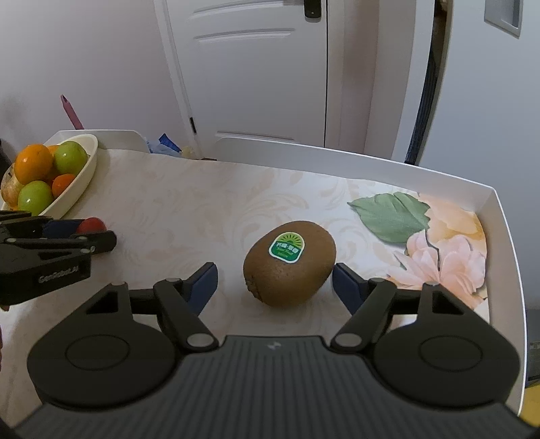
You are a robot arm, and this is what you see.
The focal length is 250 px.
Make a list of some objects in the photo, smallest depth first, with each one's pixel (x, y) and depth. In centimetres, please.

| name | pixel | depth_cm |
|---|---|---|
| white fruit bowl | [59, 207] | 20.5 |
| orange fruit | [61, 182] | 21.3 |
| green apple | [70, 157] | 24.1 |
| red stick | [68, 107] | 42.1 |
| blue plastic bag | [168, 151] | 99.3 |
| white door | [257, 69] | 101.6 |

